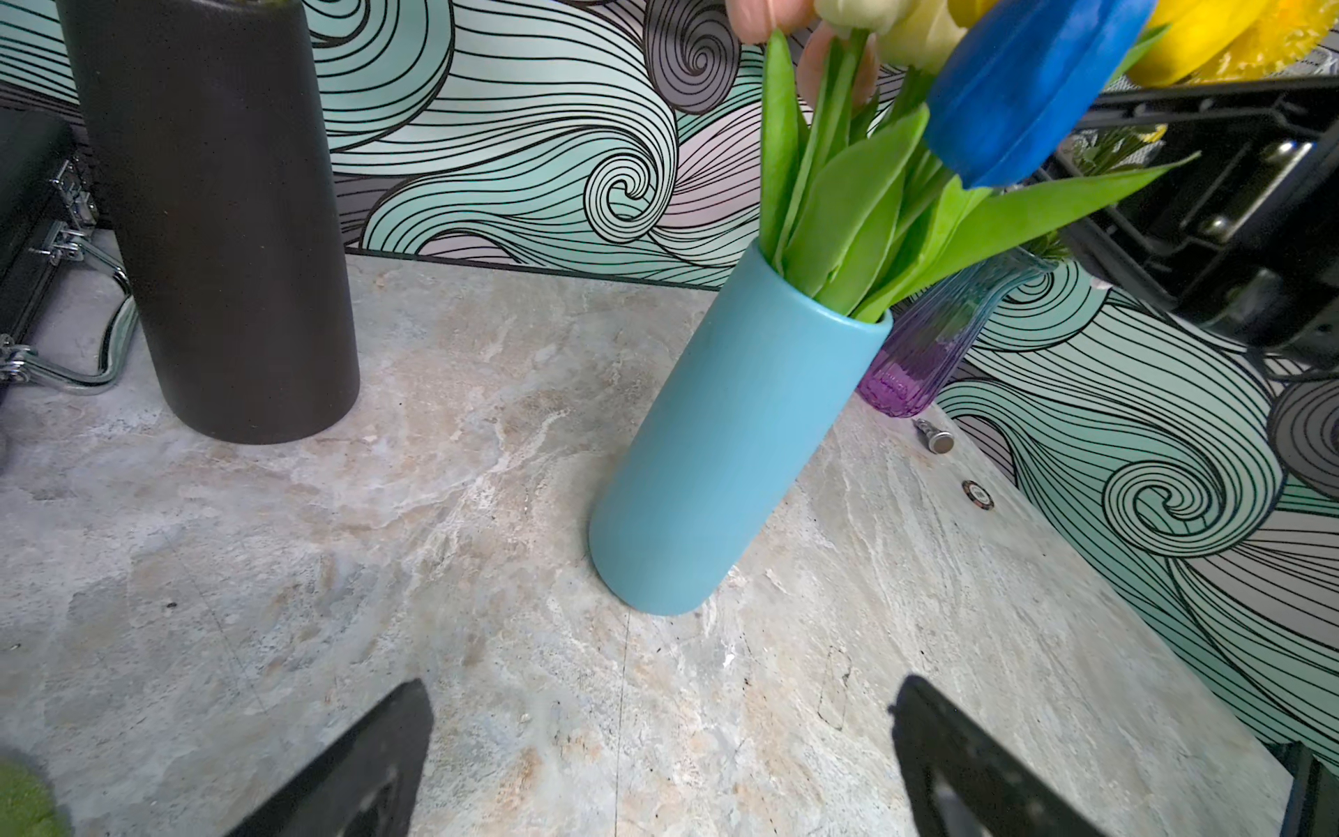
[request] The light blue vase near [774, 361] width, in centimeters?
[reply] 8.3
[request] What distance is the black vase near [192, 74] from the camera at, in centimeters?
[reply] 17.8
[request] When you look at this photo, can you tell me which of the two, the small metal bolt near [936, 437] or the light blue vase near [774, 361], is positioned farther away from the camera that took it?
[reply] small metal bolt
